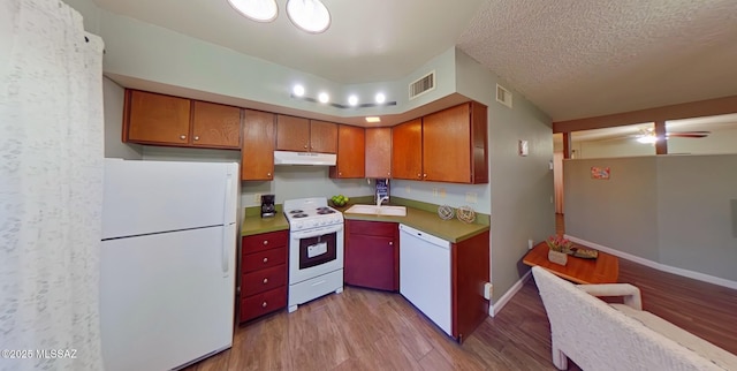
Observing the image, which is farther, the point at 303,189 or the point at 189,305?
the point at 303,189

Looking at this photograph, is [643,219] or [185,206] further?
[643,219]

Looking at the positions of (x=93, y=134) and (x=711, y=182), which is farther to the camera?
(x=711, y=182)

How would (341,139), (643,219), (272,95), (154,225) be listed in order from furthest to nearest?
(643,219) > (341,139) > (272,95) > (154,225)

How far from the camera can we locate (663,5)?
121cm

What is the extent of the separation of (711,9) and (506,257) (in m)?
2.16

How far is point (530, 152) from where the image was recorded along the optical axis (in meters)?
2.65

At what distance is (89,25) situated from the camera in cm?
129

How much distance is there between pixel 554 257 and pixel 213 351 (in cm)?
332

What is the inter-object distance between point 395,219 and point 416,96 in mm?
1279

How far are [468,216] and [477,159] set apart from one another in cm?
58

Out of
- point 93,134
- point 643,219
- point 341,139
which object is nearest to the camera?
point 93,134

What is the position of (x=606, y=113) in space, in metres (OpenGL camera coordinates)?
(3.67, 1.11, -3.13)

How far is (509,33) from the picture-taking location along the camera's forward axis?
4.91ft

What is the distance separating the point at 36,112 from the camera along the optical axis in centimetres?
85

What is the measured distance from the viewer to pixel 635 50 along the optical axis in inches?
63.1

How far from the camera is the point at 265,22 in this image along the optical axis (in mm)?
1311

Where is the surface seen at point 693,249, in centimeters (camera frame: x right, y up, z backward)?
(440, -86, -274)

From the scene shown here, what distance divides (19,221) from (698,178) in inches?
242

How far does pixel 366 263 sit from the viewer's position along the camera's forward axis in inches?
90.4

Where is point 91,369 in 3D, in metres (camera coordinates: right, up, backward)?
(-1.45, -0.96, -1.06)

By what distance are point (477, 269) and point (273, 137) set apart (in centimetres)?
241

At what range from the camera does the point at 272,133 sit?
218cm
